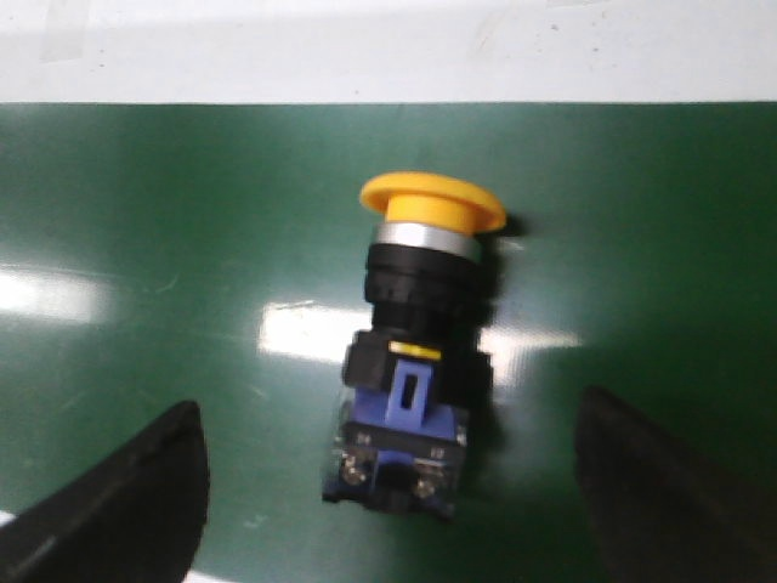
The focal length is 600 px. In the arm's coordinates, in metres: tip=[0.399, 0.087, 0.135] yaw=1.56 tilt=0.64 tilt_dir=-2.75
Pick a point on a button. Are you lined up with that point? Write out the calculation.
Button: pixel (419, 352)
Spot straight below the gripper: (425, 436)
Error right in the picture ~ -0.001 m
Error up in the picture ~ 0.019 m
Picture right, in the arm's axes = (cos(yaw), sin(yaw)) = (cos(1.56), sin(1.56)) = (0.011, 1.000)
Picture up, in the arm's axes = (-sin(yaw), cos(yaw)) = (-1.000, 0.011)
Move = error right * picture right + error up * picture up = -0.001 * (0.011, 1.000) + 0.019 * (-1.000, 0.011) = (-0.019, -0.001) m
New position = tip + move = (0.399, 0.087) + (-0.019, -0.001) = (0.380, 0.086) m
Length of the move = sqrt((-0.019)**2 + (-0.001)**2) = 0.019 m
Lined up (within 0.02 m)? 0.019 < 0.02, so yes
